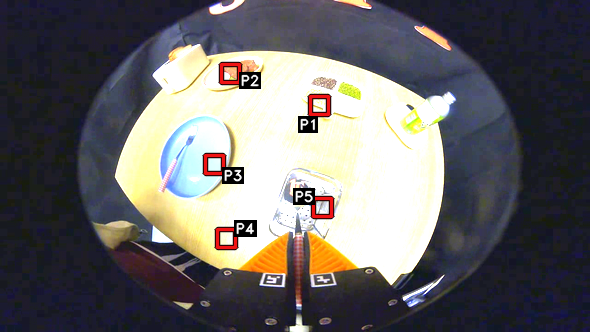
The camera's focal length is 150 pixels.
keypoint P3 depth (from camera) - 27.4 centimeters
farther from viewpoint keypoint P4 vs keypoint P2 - keypoint P2
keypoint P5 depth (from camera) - 26.4 centimeters
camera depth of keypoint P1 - 30.5 centimeters
